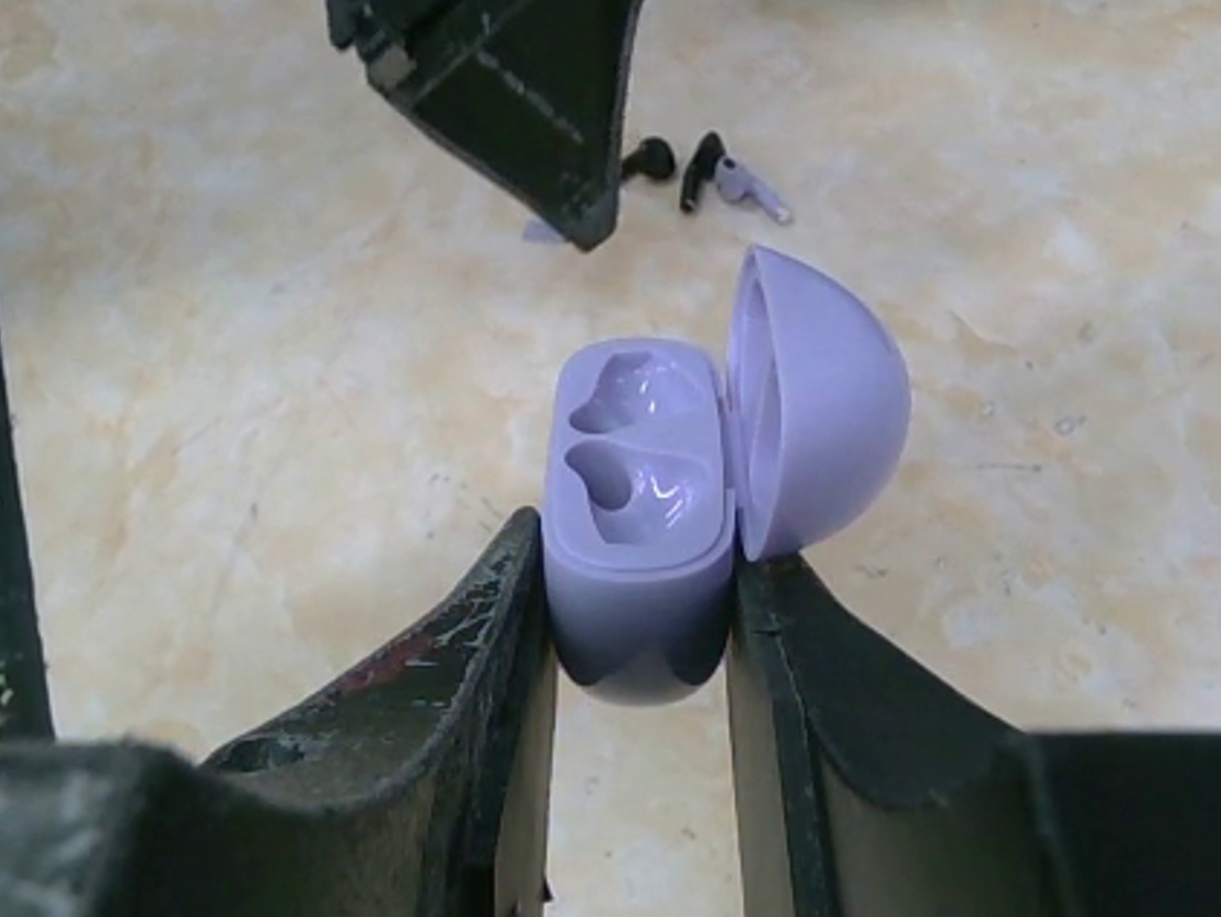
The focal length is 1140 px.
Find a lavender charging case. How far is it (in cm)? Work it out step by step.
Position in the image: (681, 470)
Edges: (551, 613), (849, 294)
Size in the image = sqrt((849 - 551)^2 + (613 - 294)^2) = 437 px
Actual size: about 4.6 cm
Depth = focal length * actual size / size in the image = 1140 * 4.6 / 437 = 12.0 cm
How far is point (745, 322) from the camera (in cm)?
13.1
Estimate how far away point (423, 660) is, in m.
0.095
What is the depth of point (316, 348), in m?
0.400
